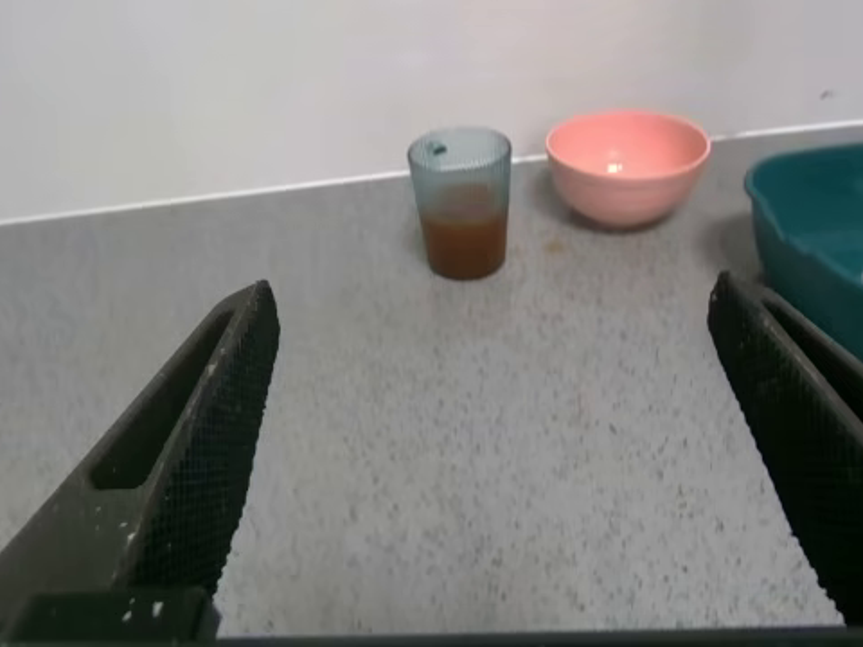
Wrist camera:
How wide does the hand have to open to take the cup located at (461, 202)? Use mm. 73 millimeters
